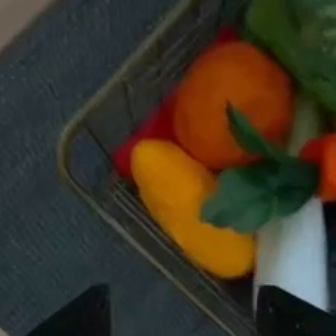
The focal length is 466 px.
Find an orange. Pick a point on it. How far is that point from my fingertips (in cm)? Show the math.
Where the fingertips would meet: pixel (188, 309), depth ~ 11.0 cm
Orange: pixel (247, 94), depth ~ 26.4 cm
Ahead = object depth - fingertip depth = 26.4 - 11.0 = 15.4 cm
Right of the fingertips ~ 4.8 cm
Down from the fingertips ~ -9.5 cm
Total distance = sqrt(ahead**2 + right**2 + down**2) = sqrt(15.4**2 + 4.8**2 + (-9.5)**2) = 18.7 cm
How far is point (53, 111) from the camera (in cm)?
34.6
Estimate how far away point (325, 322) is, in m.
0.08
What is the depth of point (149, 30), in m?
0.35
